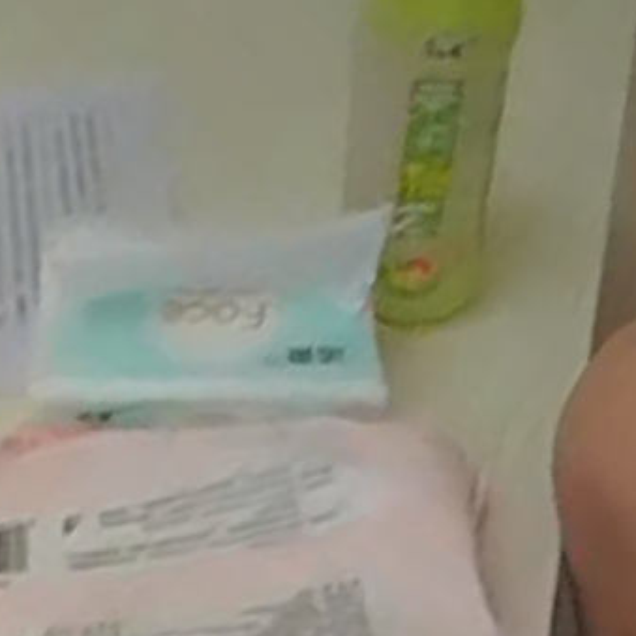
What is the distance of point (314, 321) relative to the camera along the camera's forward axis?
1.856 feet

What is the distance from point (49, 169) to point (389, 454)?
24.6 cm

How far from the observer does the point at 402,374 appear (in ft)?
2.145

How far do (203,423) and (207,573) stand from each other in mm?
58

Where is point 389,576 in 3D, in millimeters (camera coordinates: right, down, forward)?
(24, 87, 501)

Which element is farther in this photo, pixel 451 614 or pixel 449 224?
pixel 449 224

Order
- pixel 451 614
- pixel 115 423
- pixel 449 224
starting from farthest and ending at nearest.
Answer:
pixel 449 224, pixel 115 423, pixel 451 614

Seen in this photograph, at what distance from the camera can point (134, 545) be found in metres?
0.520

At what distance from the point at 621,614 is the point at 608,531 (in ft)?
0.124

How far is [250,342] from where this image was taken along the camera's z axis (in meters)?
0.561

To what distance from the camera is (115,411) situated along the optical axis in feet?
1.787

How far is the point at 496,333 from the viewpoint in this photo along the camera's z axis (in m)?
0.653

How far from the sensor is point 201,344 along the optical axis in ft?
1.840

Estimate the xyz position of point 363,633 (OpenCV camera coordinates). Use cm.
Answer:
(1.5, 10.3, 48.7)

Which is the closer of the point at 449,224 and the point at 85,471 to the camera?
the point at 85,471

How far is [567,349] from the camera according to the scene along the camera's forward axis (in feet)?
2.170

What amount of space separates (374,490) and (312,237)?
116mm

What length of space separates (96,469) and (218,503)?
0.156ft

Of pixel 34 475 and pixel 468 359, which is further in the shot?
pixel 468 359

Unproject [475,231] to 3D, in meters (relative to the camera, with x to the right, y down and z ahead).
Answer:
(0.065, -0.036, 0.617)

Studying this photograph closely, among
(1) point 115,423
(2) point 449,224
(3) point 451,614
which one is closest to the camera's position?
(3) point 451,614

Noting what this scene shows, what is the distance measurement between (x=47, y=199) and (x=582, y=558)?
0.295 m

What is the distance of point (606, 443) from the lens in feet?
1.649
